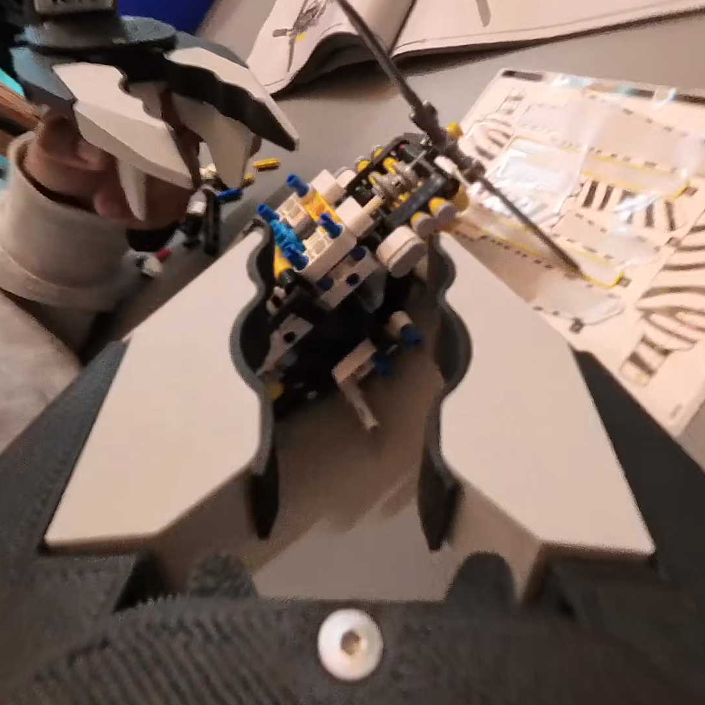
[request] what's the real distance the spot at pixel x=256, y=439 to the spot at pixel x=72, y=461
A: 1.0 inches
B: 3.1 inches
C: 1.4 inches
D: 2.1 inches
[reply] A
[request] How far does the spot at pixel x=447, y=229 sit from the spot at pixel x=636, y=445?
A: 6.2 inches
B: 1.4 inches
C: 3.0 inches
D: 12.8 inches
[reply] A
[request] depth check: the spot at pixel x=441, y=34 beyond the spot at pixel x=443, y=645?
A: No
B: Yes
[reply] B
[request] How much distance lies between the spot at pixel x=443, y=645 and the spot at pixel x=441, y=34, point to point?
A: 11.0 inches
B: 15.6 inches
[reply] A
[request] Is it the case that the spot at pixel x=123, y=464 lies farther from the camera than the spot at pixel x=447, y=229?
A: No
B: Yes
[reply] A
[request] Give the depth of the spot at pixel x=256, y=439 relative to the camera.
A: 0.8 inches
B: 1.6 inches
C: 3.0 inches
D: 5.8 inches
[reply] C
